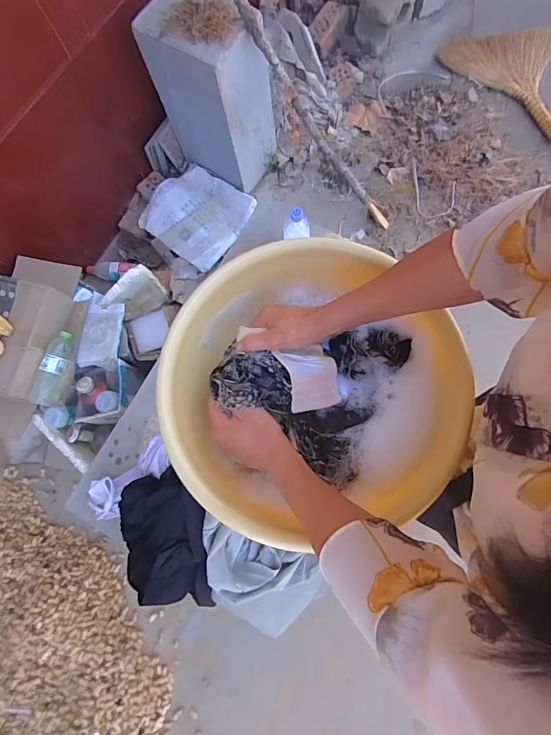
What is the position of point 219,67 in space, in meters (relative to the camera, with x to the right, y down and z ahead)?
(-0.152, -0.834, 1.063)

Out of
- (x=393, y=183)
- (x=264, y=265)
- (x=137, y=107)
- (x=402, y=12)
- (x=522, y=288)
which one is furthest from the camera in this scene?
(x=402, y=12)

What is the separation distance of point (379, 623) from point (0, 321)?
3.874 ft

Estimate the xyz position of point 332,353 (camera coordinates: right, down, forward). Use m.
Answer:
(0.081, -0.021, 0.547)

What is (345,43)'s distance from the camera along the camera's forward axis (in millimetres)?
1681

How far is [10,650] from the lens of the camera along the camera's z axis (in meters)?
1.255

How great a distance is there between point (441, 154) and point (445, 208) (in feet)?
0.853

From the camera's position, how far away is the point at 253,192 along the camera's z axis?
5.268ft

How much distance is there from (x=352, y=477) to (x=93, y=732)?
1.260 meters

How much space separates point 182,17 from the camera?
104.4cm

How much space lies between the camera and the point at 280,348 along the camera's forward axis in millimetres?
503

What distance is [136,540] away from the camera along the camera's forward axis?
2.951 feet

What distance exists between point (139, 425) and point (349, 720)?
3.529 ft

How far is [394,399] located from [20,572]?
1.364m

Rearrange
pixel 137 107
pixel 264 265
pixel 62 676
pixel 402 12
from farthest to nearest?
pixel 402 12, pixel 137 107, pixel 62 676, pixel 264 265

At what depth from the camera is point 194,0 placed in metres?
1.036

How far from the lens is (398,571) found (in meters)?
0.329

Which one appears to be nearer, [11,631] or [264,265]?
[264,265]

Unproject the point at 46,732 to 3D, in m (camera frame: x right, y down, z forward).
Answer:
(-0.644, 1.029, 1.200)

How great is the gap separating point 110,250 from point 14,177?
1.257 feet

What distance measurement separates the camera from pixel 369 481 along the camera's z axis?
0.488 metres

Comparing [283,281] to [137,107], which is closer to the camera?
[283,281]
